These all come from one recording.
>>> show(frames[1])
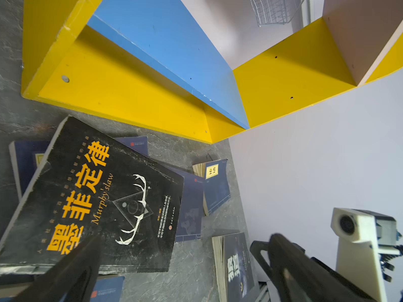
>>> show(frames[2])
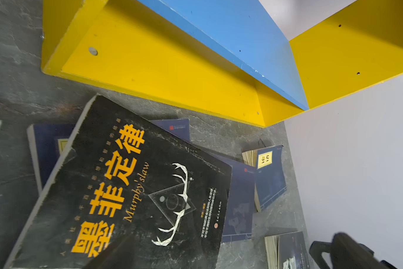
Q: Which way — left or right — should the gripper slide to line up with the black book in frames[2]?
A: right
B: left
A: B
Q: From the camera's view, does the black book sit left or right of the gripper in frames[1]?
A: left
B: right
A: A
